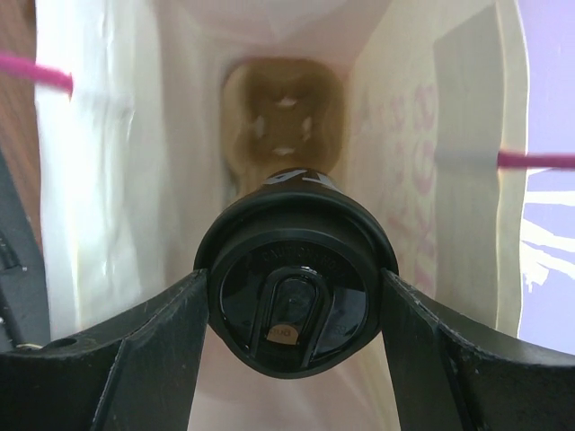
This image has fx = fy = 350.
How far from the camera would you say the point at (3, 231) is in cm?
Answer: Around 25.6 centimeters.
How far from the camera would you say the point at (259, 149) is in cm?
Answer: Around 27.0 centimeters.
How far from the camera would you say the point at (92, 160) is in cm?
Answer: Around 12.9 centimeters.
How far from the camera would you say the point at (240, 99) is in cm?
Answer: Around 25.9 centimeters.
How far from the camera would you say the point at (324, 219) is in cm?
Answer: Around 13.6 centimeters.
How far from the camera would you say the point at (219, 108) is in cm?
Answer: Around 25.4 centimeters.
